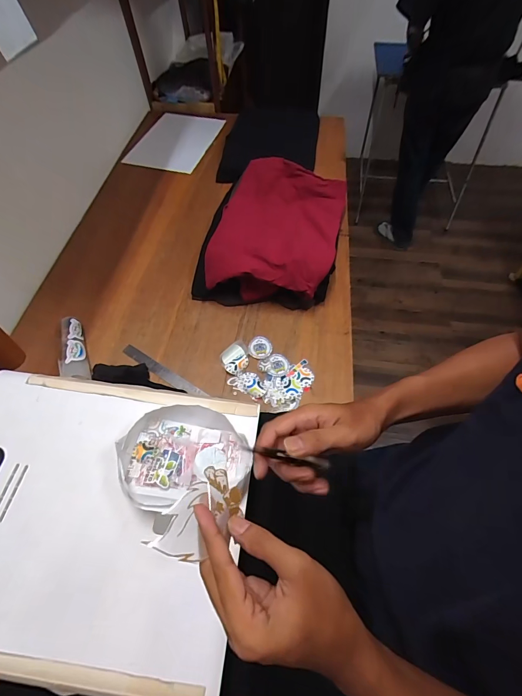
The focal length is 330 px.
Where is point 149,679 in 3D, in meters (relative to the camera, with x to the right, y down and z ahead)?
(-0.138, 0.409, 0.410)

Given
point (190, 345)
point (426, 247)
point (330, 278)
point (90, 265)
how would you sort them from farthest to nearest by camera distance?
point (426, 247) > point (90, 265) > point (330, 278) > point (190, 345)

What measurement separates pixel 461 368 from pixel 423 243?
6.937 feet

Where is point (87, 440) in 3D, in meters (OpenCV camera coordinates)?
(-0.292, 0.156, 0.558)

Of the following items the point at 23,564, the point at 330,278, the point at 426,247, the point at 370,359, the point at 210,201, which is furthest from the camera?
the point at 426,247

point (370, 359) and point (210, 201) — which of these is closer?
point (210, 201)

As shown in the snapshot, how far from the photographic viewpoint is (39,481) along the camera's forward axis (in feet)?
1.724

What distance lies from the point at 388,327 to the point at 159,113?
152.9cm

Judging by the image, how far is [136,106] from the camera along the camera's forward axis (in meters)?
1.508

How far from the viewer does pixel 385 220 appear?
225.8 cm

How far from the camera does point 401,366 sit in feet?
5.613

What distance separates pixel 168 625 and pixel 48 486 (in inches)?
10.71

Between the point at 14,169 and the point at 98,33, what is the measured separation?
0.638 meters

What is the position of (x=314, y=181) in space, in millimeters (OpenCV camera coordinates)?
(169, -529, 1054)

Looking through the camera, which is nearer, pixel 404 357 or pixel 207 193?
pixel 207 193

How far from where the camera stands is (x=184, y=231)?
1.094 m

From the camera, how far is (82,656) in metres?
0.420

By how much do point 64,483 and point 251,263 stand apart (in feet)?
1.947

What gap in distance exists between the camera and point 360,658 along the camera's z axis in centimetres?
23.4

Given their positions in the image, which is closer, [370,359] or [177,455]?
[177,455]

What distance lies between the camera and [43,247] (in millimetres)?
1193

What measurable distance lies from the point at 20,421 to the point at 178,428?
277mm

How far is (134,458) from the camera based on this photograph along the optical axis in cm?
53.3
